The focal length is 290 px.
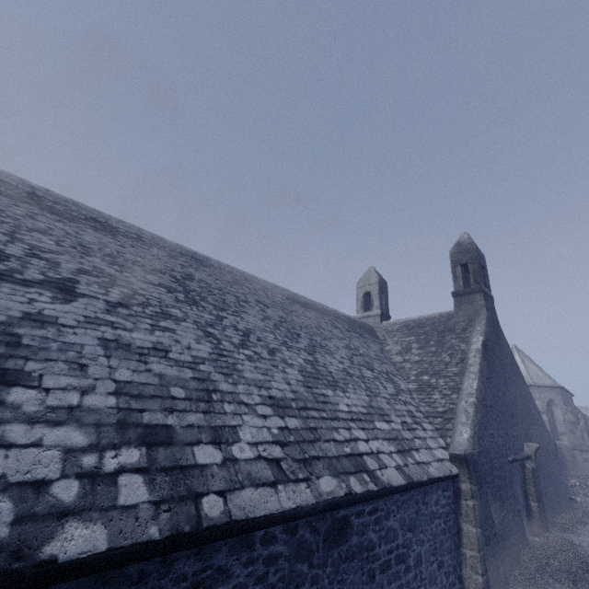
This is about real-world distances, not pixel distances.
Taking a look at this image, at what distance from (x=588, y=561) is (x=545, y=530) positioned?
6.59ft

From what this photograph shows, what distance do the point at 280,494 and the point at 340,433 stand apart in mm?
2262

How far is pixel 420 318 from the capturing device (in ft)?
51.7

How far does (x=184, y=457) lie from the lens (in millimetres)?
3354

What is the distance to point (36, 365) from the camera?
3305mm

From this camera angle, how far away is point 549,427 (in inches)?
1064

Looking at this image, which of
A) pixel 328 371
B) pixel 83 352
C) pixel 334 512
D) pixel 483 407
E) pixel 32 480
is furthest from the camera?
pixel 483 407

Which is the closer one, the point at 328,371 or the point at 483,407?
the point at 328,371

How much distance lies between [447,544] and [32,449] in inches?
310

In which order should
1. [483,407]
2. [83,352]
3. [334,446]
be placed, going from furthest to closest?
1. [483,407]
2. [334,446]
3. [83,352]

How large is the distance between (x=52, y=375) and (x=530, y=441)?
56.4 feet

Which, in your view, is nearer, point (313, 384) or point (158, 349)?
point (158, 349)

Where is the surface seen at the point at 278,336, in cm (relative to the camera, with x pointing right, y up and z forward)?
(-44, -114, 805)

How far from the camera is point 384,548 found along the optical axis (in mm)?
4875

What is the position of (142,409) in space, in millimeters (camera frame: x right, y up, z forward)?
(-1855, -1406, 3586)

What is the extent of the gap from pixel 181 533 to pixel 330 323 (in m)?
10.5

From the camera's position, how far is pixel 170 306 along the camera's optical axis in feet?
20.6

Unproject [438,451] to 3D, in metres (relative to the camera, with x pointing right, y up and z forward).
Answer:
(3.64, -3.96, 7.44)

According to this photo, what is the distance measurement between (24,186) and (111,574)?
9119 mm

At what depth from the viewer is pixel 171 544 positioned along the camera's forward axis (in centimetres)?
261

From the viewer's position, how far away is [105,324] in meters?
4.56

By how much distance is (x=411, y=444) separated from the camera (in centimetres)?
695

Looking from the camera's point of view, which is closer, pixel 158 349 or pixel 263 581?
pixel 263 581
